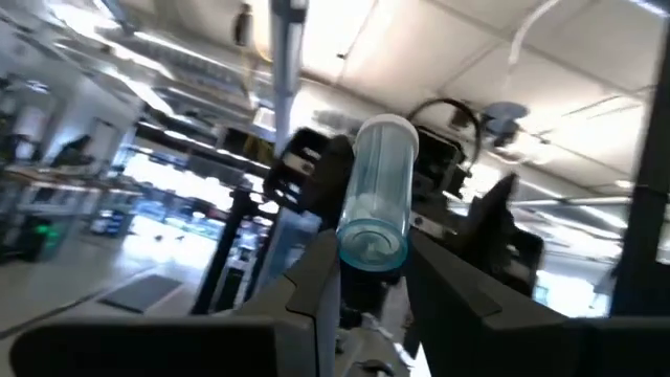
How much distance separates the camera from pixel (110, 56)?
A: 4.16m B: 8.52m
A
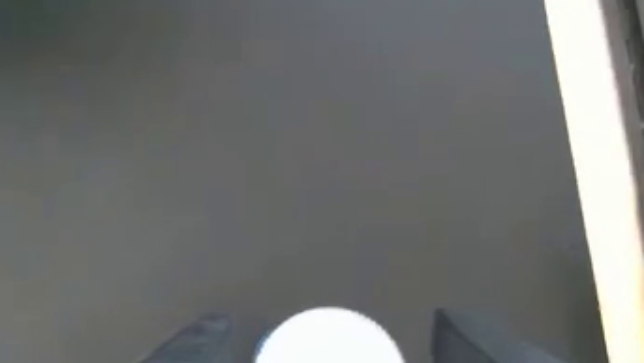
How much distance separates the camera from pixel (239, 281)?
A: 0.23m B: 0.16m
B
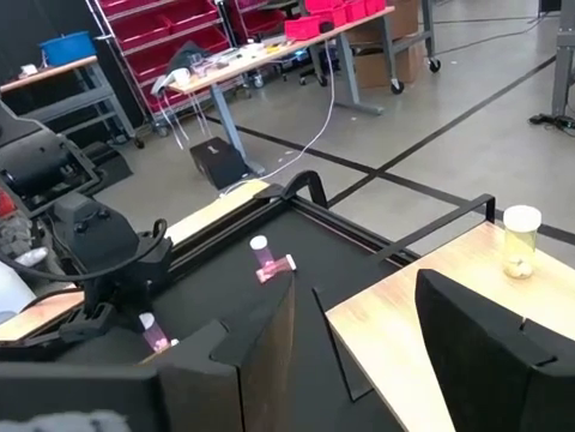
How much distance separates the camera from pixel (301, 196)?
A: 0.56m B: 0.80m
B
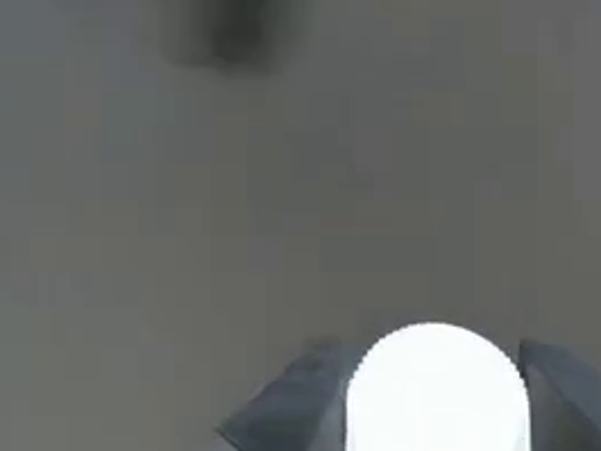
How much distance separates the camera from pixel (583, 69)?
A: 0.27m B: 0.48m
A
